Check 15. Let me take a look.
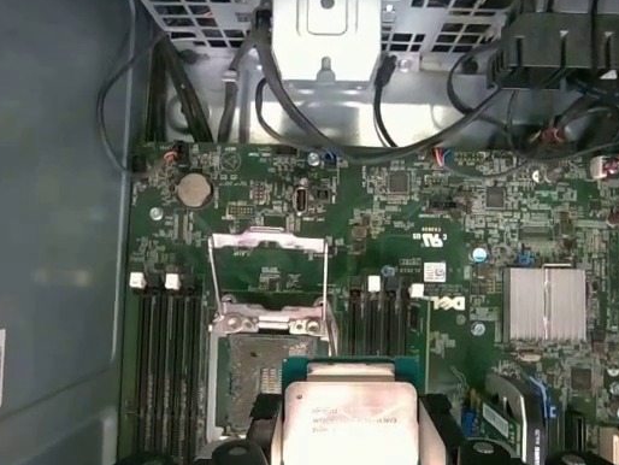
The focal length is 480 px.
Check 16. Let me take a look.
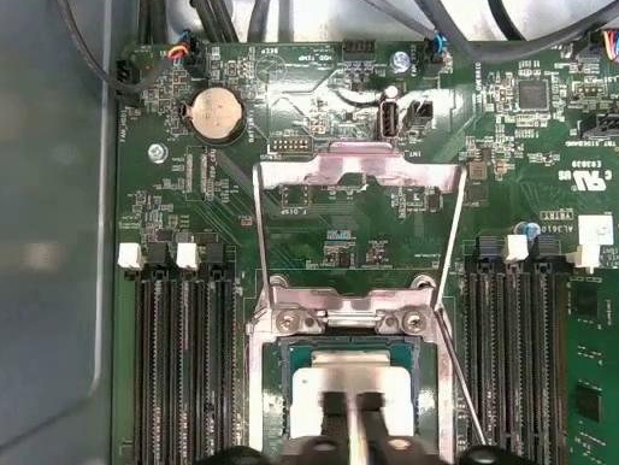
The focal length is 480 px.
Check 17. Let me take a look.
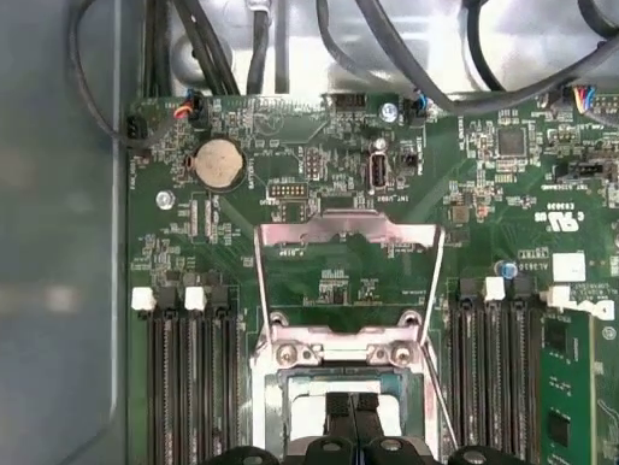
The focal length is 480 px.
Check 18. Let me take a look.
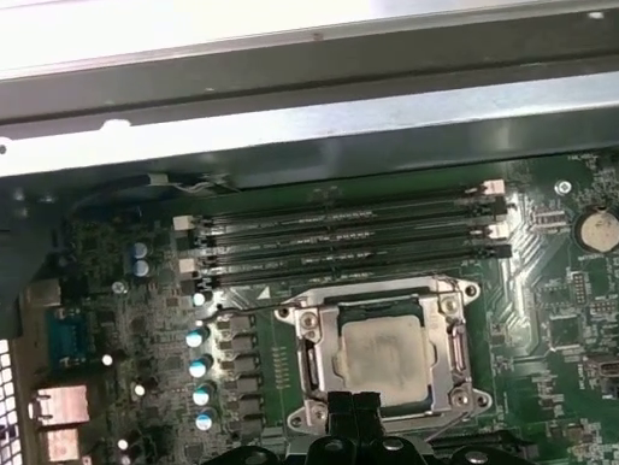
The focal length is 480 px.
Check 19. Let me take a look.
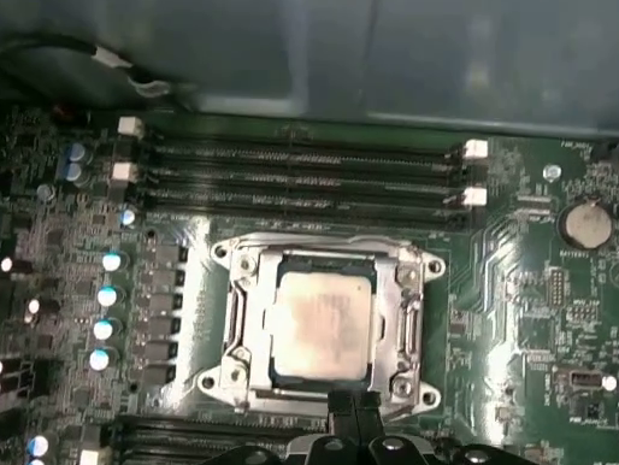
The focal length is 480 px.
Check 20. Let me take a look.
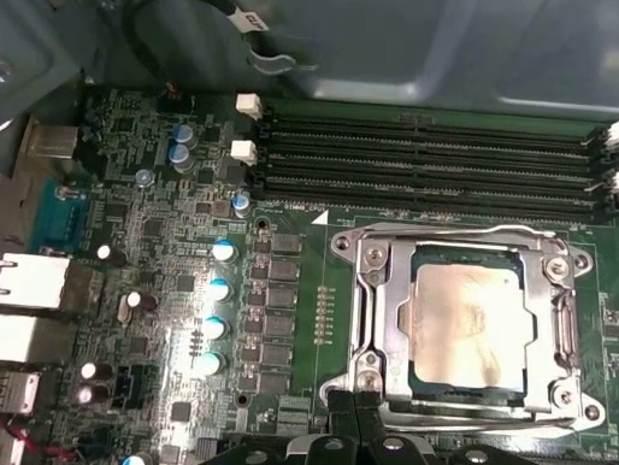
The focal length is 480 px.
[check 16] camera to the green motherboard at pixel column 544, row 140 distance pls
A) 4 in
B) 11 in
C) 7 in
C
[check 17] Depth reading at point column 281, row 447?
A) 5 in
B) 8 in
B
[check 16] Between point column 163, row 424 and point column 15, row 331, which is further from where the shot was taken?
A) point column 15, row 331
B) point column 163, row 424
B
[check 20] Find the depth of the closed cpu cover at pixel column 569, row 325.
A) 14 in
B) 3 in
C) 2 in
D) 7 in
D
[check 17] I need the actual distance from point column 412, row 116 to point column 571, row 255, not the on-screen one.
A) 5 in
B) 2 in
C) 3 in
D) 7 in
C
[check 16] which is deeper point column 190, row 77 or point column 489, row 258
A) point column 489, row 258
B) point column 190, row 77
B
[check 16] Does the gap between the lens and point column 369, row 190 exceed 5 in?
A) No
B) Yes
B
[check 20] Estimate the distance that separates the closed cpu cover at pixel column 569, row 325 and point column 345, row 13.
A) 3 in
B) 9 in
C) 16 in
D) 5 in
D
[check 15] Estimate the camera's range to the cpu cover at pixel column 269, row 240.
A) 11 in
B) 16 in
A
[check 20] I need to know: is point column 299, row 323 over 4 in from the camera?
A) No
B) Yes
B
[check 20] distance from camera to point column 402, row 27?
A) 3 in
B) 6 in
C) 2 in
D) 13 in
B
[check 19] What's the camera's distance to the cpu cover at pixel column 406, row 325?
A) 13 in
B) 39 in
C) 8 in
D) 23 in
C
